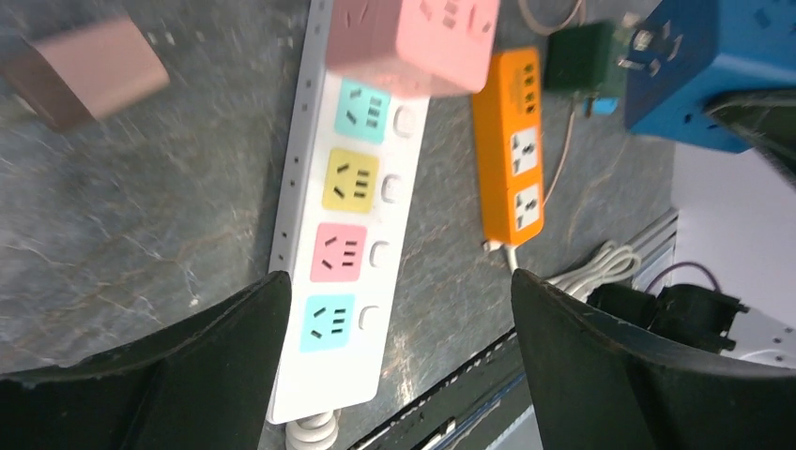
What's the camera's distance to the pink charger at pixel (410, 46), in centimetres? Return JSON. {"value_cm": 16.9}
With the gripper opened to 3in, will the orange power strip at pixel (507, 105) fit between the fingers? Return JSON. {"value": true}
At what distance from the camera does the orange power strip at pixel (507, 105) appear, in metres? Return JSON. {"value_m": 0.310}
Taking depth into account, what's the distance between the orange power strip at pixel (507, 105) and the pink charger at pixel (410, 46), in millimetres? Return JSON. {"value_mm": 161}
